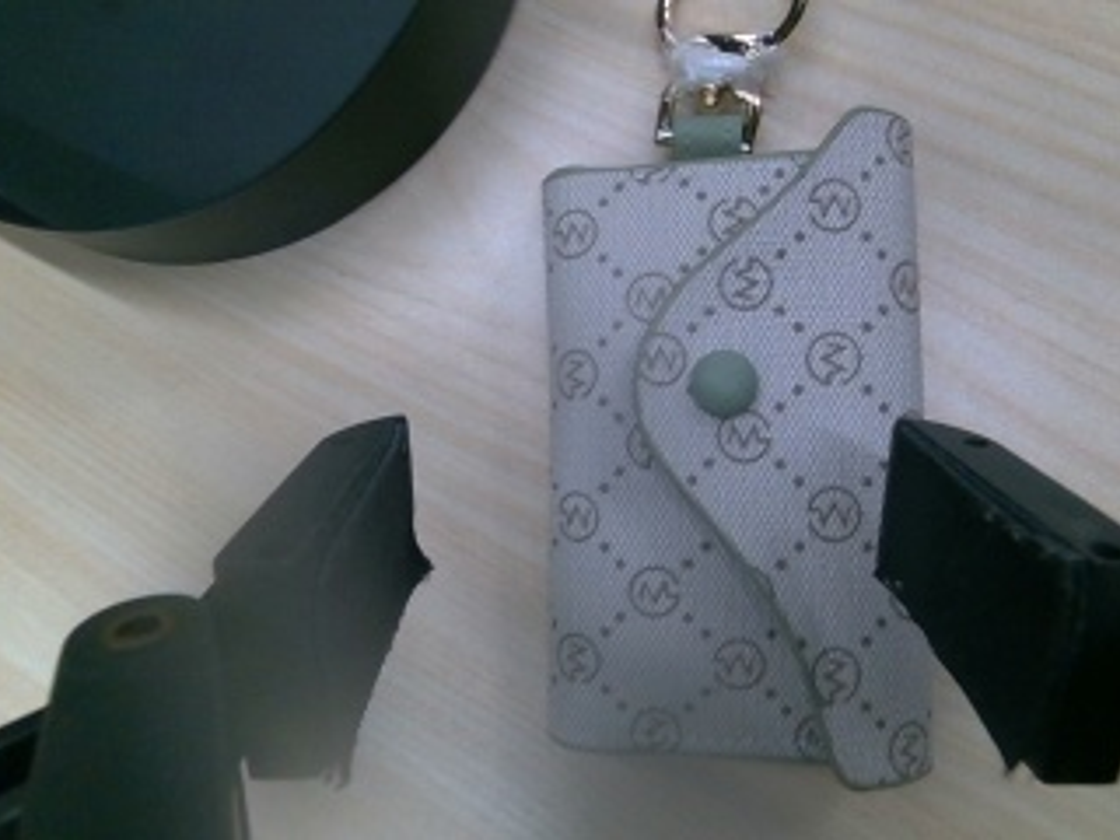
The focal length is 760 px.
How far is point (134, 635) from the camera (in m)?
0.06
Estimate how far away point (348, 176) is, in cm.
14.4
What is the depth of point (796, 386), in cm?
12.0
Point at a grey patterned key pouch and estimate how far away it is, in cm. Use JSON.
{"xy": [736, 649], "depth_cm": 12.5}
